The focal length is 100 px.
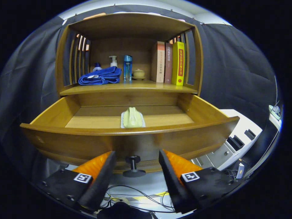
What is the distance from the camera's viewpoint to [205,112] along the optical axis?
11.66 inches

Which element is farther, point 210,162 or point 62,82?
point 210,162

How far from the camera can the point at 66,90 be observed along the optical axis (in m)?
0.302

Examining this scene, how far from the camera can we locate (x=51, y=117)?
195 mm

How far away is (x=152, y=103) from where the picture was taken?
1.579 feet

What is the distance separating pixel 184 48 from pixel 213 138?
47.4 cm

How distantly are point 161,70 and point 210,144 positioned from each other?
44.6 cm

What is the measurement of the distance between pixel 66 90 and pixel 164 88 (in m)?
0.372

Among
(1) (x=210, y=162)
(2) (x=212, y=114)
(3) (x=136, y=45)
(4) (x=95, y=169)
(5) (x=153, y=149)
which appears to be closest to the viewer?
(4) (x=95, y=169)

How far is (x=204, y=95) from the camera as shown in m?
1.050

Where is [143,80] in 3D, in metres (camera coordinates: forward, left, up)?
(0.603, 0.011, 0.212)

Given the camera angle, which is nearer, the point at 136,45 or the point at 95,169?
the point at 95,169

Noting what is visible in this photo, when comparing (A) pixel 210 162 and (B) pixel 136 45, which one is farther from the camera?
(B) pixel 136 45

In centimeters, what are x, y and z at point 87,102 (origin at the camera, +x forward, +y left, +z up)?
(41.6, 27.5, 4.0)

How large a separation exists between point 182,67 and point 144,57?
296mm

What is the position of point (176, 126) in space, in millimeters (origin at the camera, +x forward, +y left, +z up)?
(136, -43, -27)

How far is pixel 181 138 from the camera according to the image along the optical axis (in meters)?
0.144

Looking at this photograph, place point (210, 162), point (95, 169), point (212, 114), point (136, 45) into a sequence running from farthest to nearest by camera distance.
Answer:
point (136, 45) > point (210, 162) > point (212, 114) > point (95, 169)

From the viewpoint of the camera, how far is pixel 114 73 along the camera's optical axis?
0.410m

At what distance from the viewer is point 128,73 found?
576 mm

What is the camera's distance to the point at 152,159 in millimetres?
157

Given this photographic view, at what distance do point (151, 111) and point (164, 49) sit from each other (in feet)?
1.272

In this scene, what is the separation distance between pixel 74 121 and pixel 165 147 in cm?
34.5
